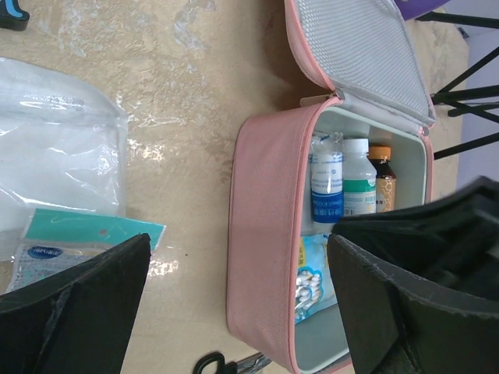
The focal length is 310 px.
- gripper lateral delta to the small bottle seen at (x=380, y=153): Right: 17.0 centimetres.
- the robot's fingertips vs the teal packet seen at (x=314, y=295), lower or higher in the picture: Higher.
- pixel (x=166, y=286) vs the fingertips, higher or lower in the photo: Lower.
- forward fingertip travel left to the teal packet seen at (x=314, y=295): 5.3 centimetres.
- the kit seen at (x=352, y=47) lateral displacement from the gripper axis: Right: 10.1 centimetres.
